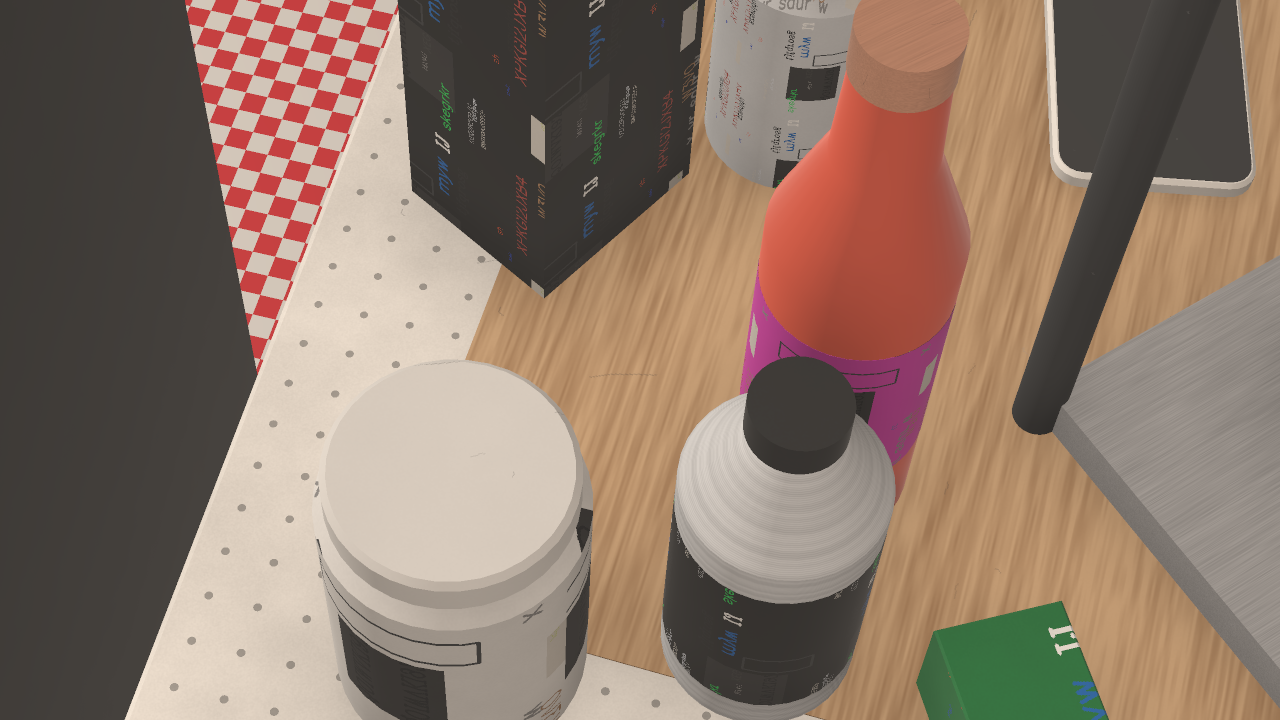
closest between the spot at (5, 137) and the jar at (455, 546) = the jar at (455, 546)
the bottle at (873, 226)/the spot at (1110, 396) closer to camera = the bottle at (873, 226)
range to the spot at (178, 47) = 133.6 centimeters
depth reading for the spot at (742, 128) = 83.6 centimeters
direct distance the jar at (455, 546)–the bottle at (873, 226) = 14.4 centimeters
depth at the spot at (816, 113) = 81.7 centimeters
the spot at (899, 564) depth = 78.5 centimeters
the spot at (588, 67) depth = 74.5 centimeters
